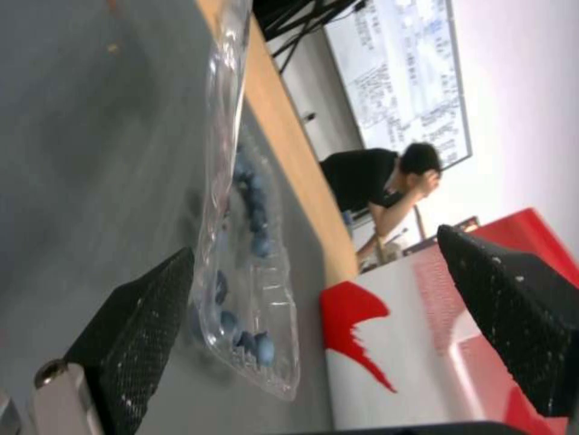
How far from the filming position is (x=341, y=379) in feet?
1.222

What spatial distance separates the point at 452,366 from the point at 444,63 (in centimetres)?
265.6

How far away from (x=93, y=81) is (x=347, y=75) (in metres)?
2.601

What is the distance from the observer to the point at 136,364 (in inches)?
3.12

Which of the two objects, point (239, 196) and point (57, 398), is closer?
point (57, 398)

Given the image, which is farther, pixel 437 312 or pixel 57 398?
pixel 437 312

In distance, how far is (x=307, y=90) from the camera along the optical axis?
9.439ft

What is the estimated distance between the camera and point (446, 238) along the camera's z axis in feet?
0.371

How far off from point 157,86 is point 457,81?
9.413 ft

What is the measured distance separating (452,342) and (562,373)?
28.5 centimetres

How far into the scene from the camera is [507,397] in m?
0.271

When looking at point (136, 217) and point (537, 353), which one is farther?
point (136, 217)

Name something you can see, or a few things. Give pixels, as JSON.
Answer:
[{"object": "raised lid", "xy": [222, 115]}]

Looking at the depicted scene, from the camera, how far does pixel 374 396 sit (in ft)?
1.112

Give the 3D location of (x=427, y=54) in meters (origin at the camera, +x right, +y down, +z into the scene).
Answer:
(1.145, -1.028, 2.411)

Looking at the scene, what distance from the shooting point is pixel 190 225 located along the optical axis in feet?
0.756

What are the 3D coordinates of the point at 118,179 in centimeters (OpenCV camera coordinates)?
(-10.5, -1.9, 18.0)

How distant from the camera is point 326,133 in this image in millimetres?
3087
